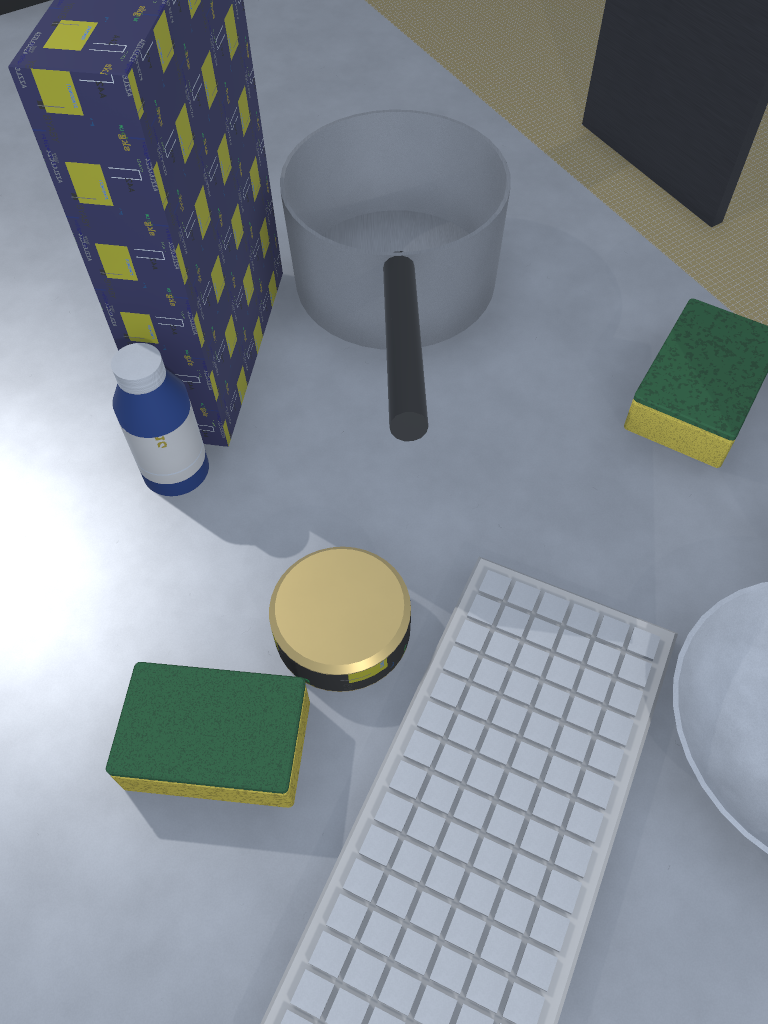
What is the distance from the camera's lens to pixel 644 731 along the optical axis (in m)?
0.492

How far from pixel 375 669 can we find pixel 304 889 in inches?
4.85

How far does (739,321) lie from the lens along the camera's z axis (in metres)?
0.632

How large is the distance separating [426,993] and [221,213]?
1.497ft

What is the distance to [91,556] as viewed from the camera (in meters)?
0.576

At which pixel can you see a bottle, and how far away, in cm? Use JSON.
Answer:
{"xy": [158, 421], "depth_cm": 53.6}

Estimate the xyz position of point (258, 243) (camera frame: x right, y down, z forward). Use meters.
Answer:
(-0.092, -0.197, 0.636)

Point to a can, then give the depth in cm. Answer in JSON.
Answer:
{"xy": [341, 618], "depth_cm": 51.0}

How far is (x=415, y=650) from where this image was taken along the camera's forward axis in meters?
0.536

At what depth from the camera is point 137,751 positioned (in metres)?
0.468

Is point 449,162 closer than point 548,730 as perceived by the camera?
No

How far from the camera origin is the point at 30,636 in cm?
54.5

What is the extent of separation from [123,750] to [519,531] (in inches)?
11.15

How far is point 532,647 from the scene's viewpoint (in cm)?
51.8

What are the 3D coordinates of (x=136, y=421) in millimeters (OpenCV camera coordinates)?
(-153, -56, 535)

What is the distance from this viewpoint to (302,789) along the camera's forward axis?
1.610 ft

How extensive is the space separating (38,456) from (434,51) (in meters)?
1.926

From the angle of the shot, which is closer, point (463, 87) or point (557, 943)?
point (557, 943)
